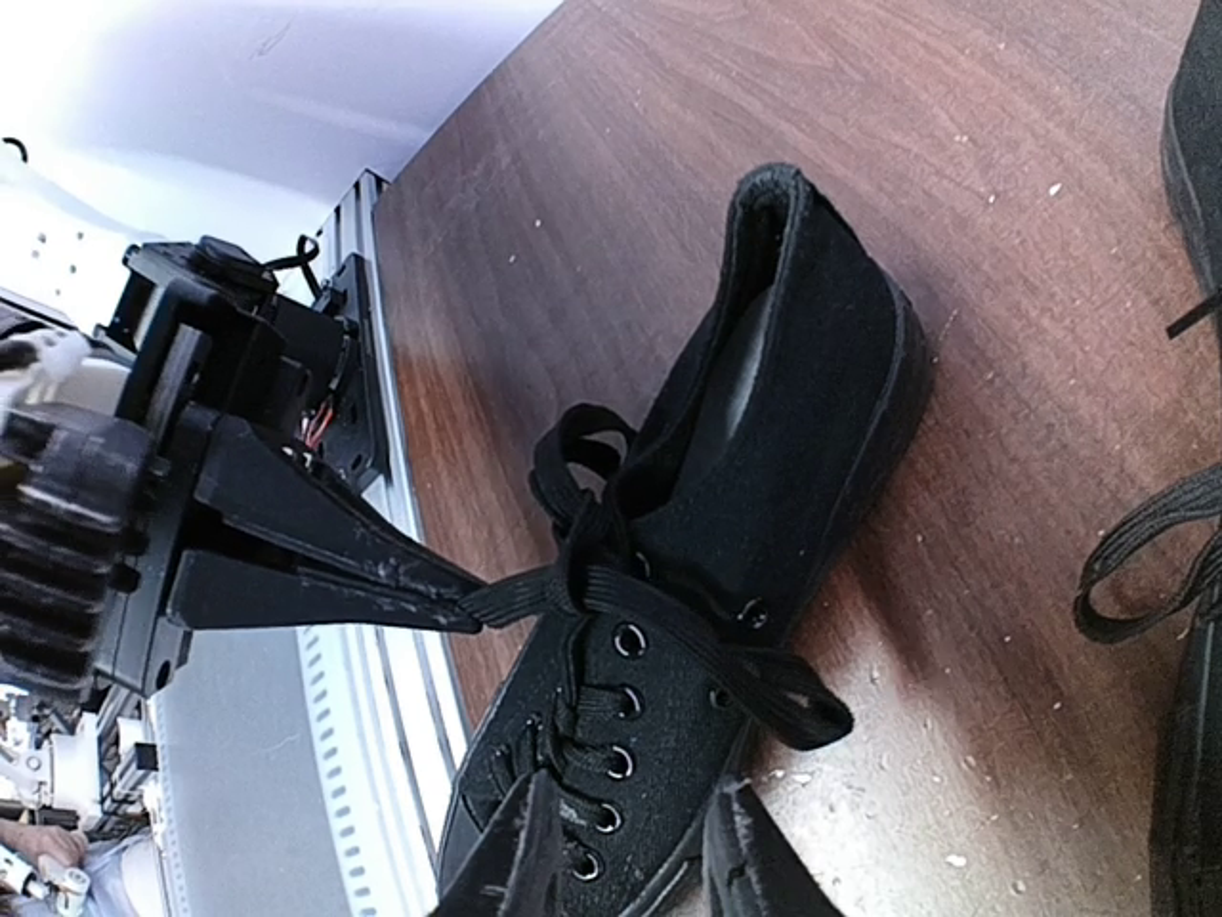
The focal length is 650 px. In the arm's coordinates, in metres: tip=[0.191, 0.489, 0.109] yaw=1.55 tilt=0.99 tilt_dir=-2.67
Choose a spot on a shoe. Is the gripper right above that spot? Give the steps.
Shoe: at (646, 677)
Spot straight below the gripper: (831, 757)
Gap right in the image ≈ -0.028 m
Gap up in the image ≈ 0.024 m
Image right, in the arm's axes = (cos(yaw), sin(yaw)) = (cos(1.55), sin(1.55)) = (0.021, 1.000)
Image up, in the arm's axes = (-sin(yaw), cos(yaw)) = (-1.000, 0.021)
Move = gap right × image right + gap up × image up = -0.028 × (0.021, 1.000) + 0.024 × (-1.000, 0.021) = (-0.025, -0.027) m
New position = tip + move = (0.191, 0.489) + (-0.025, -0.027) = (0.166, 0.462) m
Distance to move = √((-0.025)² + (-0.027)²) = 0.037 m
Lined up (within 0.02 m)? 0.037 ≥ 0.02, so no
